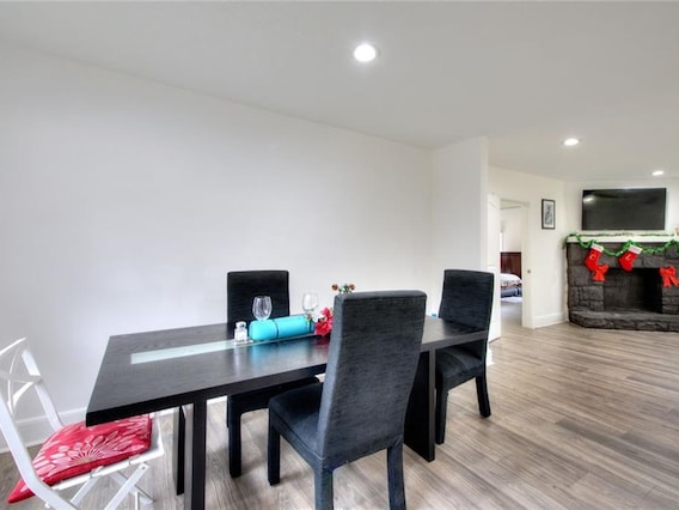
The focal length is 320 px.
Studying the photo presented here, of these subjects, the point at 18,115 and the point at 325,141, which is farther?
the point at 325,141

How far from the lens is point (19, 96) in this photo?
2.11m

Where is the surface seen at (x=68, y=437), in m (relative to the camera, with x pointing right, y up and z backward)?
(-1.14, -0.77, -1.39)

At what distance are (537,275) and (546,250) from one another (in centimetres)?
50

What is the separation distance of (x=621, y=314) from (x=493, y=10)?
5.70 metres

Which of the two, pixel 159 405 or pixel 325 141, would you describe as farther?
pixel 325 141

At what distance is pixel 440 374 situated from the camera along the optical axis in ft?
6.83

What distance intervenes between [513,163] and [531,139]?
101 centimetres

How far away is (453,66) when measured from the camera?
87.2 inches

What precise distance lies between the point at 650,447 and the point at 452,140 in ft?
10.4

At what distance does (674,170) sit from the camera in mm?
4902

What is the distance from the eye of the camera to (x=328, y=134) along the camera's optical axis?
3341 mm

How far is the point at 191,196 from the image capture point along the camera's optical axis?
2634mm

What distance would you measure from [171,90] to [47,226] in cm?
132

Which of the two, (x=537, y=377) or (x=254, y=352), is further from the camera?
(x=537, y=377)

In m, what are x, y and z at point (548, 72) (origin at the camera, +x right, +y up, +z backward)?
(1.49, 1.30, -2.26)

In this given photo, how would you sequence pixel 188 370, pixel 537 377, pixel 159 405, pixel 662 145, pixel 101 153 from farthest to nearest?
1. pixel 662 145
2. pixel 537 377
3. pixel 101 153
4. pixel 188 370
5. pixel 159 405

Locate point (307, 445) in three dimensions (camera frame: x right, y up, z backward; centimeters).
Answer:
(-13, -80, -136)

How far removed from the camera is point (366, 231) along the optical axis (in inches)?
143

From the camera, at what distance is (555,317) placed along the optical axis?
5500mm

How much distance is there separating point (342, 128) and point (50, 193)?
2.49m

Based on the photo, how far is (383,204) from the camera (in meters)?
3.78

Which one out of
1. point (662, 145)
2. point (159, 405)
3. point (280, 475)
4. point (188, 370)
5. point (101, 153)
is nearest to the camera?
point (159, 405)
